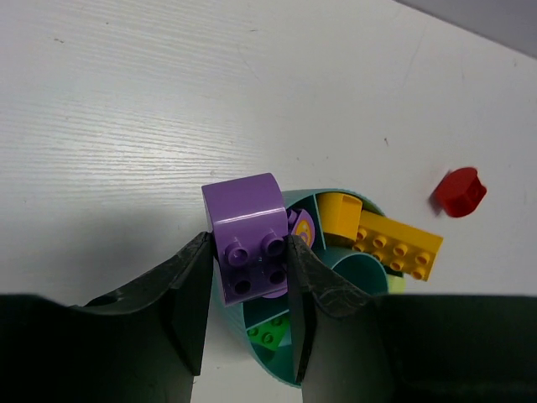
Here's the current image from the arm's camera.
Between the yellow brick at x=405, y=248 and the purple lego at x=247, y=216, which is nearer the lens?
The purple lego.
Give me the depth of the round teal plastic cup at x=358, y=268.
24.5 centimetres.
I'm curious how long the purple lego at x=247, y=216 is.
5.2 centimetres.
I'd like to know the width of the yellow brick at x=405, y=248.
3.4 centimetres.
How wide is the purple lego at x=247, y=216 where the fingers would close on it?
3.0 centimetres.
